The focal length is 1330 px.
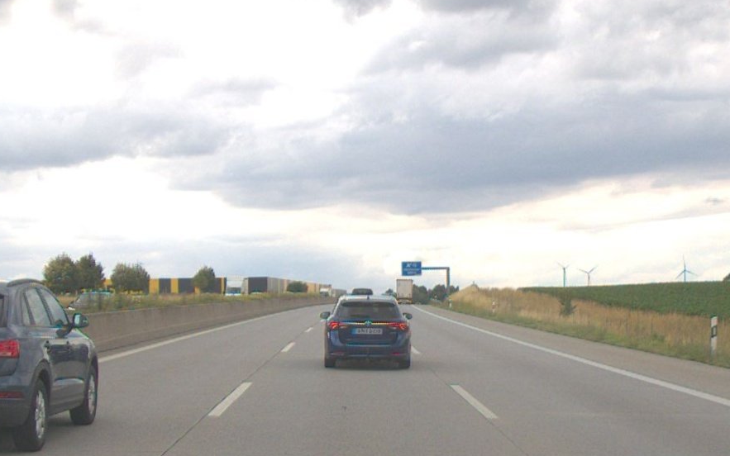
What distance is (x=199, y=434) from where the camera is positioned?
14.2 metres

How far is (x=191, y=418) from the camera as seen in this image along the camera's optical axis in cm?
1600

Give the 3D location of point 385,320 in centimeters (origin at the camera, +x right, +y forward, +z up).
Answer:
(39, 2507, -168)

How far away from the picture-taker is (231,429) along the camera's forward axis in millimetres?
14795

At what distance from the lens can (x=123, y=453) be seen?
40.9ft

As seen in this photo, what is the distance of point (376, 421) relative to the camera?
619 inches

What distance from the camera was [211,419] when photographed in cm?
1596

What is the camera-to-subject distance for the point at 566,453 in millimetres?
12786

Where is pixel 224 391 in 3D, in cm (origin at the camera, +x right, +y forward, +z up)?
(-211, 1988, -234)

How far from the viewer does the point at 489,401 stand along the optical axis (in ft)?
63.7

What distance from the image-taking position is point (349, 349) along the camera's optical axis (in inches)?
981
